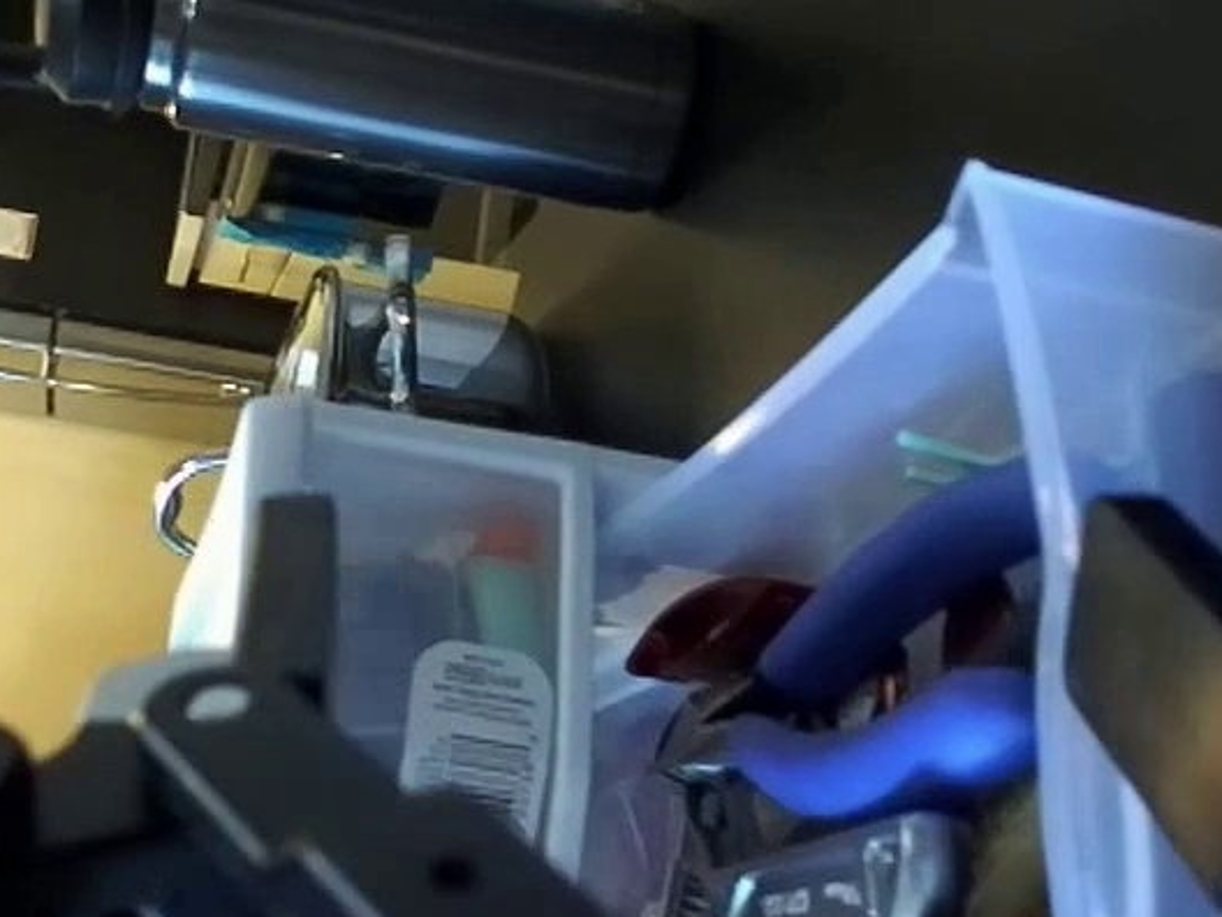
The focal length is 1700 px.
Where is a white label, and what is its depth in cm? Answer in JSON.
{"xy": [482, 688], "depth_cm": 32.7}
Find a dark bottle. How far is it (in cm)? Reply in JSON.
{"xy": [318, 40], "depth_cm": 63.6}
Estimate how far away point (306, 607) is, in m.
0.14
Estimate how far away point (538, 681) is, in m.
0.33
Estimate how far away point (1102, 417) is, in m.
0.19
